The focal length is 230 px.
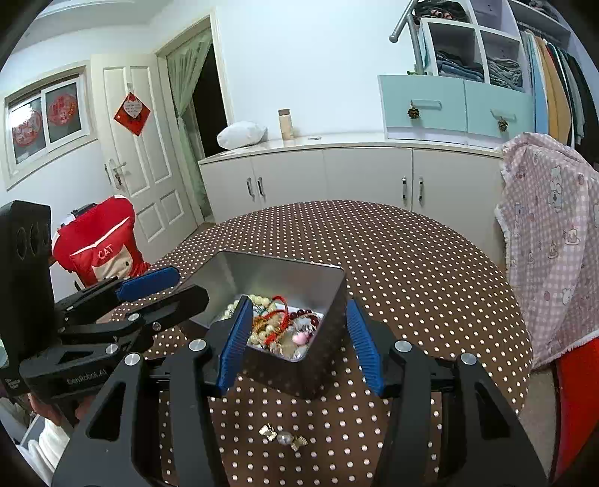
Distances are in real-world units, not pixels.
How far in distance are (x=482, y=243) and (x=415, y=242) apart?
808 millimetres

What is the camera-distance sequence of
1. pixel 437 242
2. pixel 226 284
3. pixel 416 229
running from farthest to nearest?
pixel 416 229 > pixel 437 242 > pixel 226 284

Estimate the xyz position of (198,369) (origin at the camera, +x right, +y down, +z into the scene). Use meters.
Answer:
(-0.033, 0.041, 0.063)

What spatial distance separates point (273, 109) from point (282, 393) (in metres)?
1.569

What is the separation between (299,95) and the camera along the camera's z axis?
4.017 ft

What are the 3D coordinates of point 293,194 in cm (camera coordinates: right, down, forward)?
(-2.4, -24.0, 109.0)

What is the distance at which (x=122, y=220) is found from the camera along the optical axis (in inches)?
31.87

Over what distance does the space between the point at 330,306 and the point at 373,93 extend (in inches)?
51.99

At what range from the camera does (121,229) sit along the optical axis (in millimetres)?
792

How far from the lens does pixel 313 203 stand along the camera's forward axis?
49.2 cm

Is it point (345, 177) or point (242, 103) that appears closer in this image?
point (345, 177)

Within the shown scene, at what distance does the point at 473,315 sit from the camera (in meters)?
0.180

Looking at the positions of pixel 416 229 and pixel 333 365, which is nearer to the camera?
pixel 333 365

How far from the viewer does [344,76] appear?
41.47 inches

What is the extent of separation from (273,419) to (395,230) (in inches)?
12.30

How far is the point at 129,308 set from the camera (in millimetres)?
274

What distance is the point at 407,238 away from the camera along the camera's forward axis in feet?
1.062
